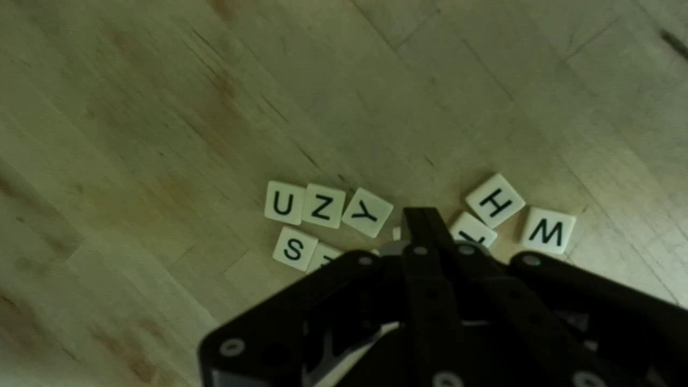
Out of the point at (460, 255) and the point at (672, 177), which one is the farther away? The point at (672, 177)
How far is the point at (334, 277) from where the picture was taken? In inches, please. About 4.4 inches
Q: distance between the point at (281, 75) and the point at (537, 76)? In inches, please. About 4.3 inches
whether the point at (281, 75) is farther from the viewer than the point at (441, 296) Yes
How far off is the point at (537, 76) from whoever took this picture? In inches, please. About 6.4 inches
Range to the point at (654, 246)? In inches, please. About 6.8 inches
